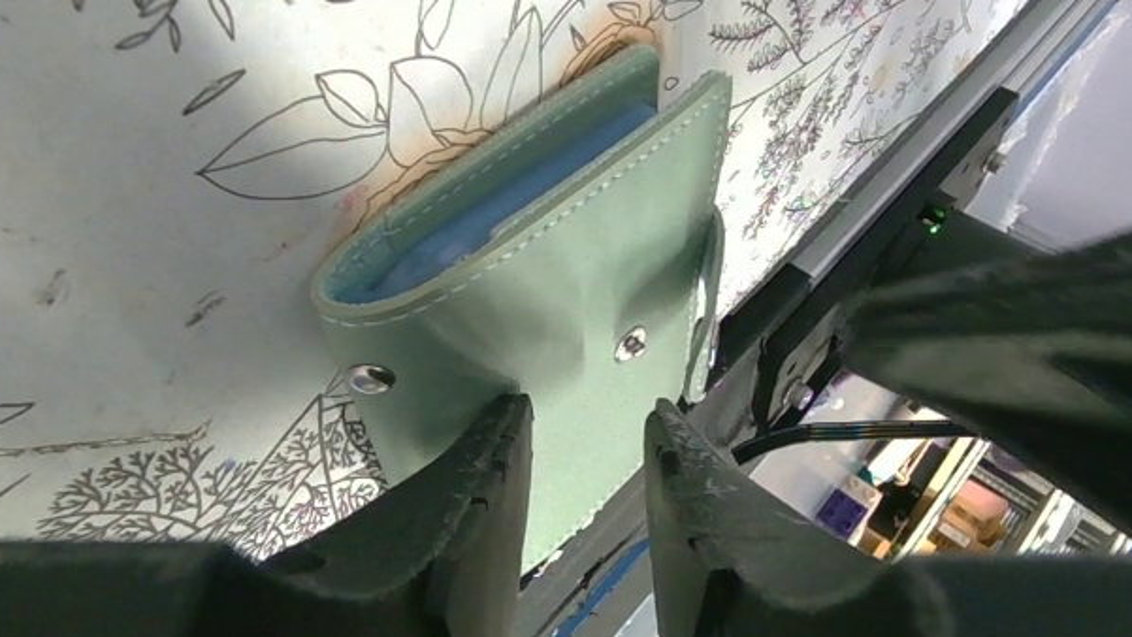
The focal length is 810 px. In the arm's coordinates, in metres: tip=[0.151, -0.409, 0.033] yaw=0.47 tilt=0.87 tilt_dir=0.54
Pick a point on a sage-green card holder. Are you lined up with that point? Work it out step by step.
Sage-green card holder: pixel (564, 319)
Going straight down, the gripper lands at: (554, 392)
Offset right in the image ≈ 0.003 m
Offset up in the image ≈ 0.017 m
Image right, in the arm's axes = (cos(yaw), sin(yaw)) = (cos(0.47), sin(0.47)) = (0.892, 0.453)
Image up, in the arm's axes = (-sin(yaw), cos(yaw)) = (-0.453, 0.892)
Move = offset right × image right + offset up × image up = 0.003 × (0.892, 0.453) + 0.017 × (-0.453, 0.892) = (-0.005, 0.017) m
New position = tip + move = (0.151, -0.409) + (-0.005, 0.017) = (0.146, -0.392) m
Length of the move = √((-0.005)² + 0.017²) = 0.018 m
Lined up (within 0.02 m)? 0.018 < 0.02, so yes
